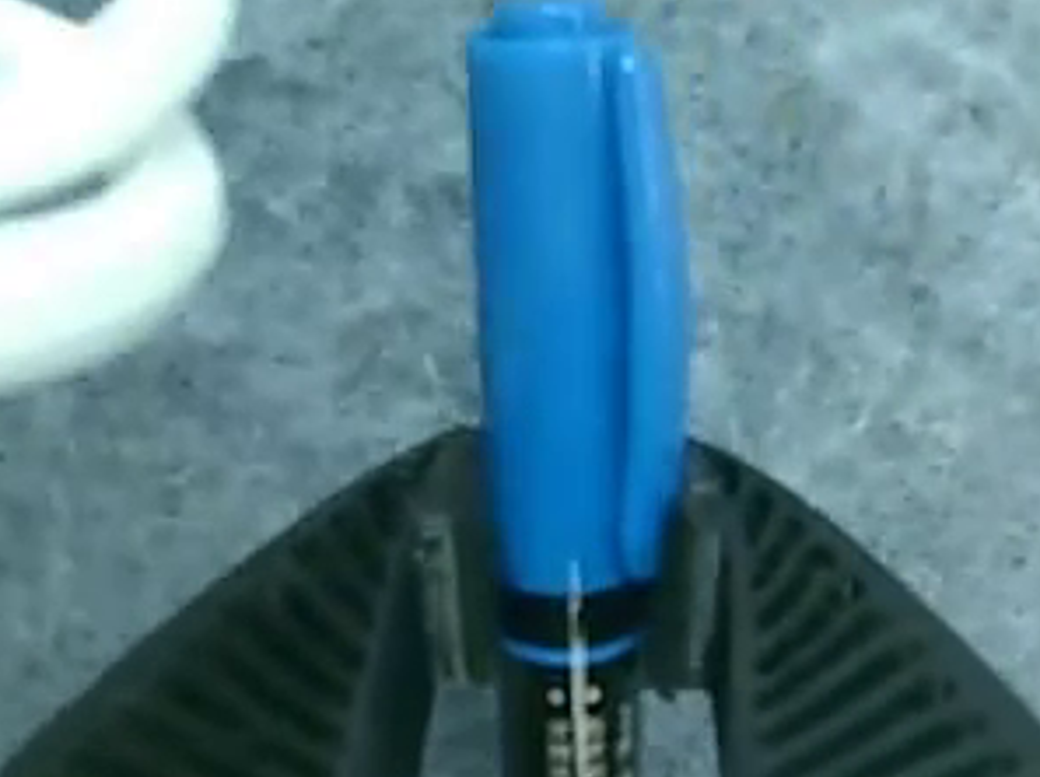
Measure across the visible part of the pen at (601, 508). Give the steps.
Physical span ≈ 1.4 cm
Edges: (490, 513), (675, 505)
Span in the image = √((675 - 490)² + (513 - 505)²) = 185 px
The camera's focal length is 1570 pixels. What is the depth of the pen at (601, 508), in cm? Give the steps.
Depth = focal length · physical span / span in the image = 1570 · 1.4 / 185 = 11.9 cm
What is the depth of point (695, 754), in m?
0.151
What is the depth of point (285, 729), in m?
0.092
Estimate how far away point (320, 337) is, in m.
0.145
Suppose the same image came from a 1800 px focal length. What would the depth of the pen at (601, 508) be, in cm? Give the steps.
Depth = focal length · physical span / span in the image = 1800 · 1.4 / 185 = 13.6 cm
